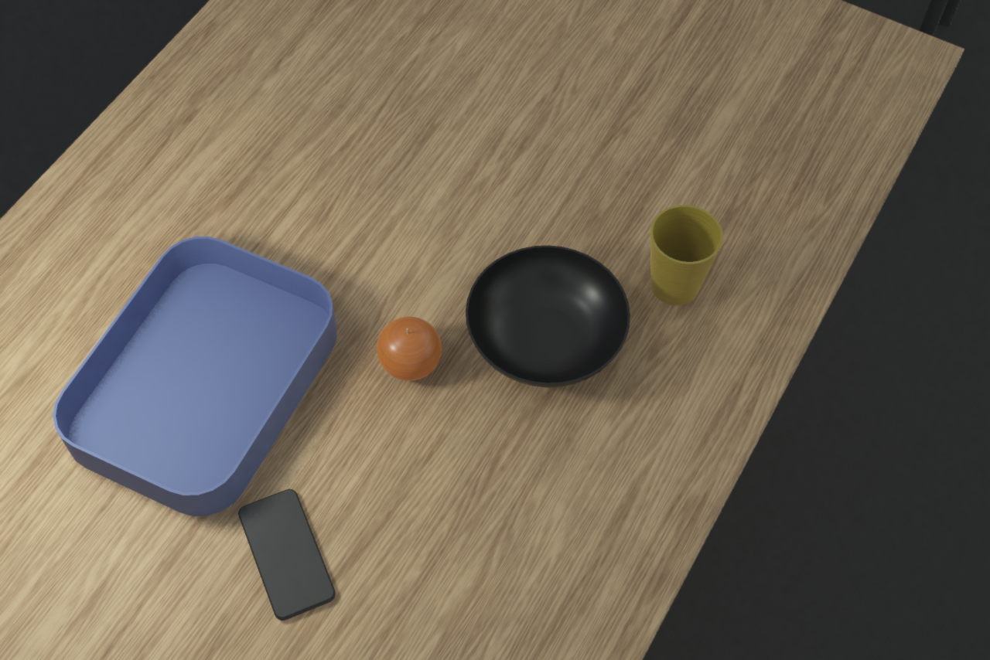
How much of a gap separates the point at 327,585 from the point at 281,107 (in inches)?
27.73

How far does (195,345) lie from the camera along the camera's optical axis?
1631mm

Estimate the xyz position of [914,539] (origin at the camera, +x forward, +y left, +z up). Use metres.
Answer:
(2.256, -0.713, -0.357)

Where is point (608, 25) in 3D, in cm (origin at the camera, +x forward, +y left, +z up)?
(192.0, -16.4, 44.2)

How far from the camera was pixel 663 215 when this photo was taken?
1610mm

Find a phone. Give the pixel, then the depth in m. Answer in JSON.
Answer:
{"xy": [286, 554], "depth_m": 1.485}

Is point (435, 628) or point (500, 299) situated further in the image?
point (500, 299)

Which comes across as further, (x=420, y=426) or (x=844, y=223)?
(x=844, y=223)

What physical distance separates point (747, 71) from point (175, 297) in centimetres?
85.1

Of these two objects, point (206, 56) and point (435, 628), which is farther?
point (206, 56)

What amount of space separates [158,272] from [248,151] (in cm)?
24.5

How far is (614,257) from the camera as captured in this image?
1708mm

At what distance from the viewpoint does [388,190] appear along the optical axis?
1761mm

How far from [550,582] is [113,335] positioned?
0.598 meters

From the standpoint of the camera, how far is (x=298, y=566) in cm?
147.8

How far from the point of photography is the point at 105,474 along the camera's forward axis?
1.532 m

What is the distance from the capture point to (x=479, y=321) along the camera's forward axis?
5.332 ft

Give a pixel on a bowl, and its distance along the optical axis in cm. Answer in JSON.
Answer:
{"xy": [547, 316], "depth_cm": 165.6}

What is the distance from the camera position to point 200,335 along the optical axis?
163.9 cm
